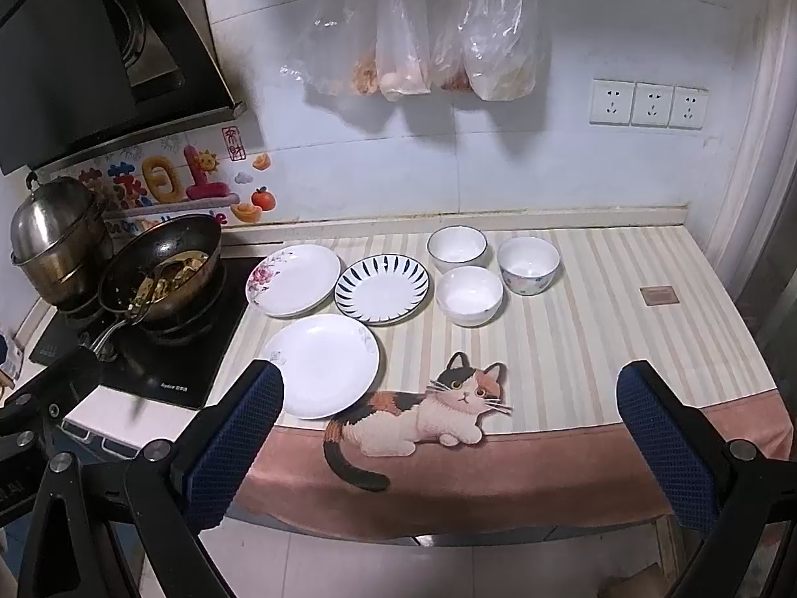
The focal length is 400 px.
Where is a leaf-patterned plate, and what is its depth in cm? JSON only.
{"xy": [381, 288], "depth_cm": 75.1}
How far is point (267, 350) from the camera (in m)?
0.617
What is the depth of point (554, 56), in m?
0.638
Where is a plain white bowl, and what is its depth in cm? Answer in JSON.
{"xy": [454, 247], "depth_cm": 75.6}
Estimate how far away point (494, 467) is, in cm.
47.8
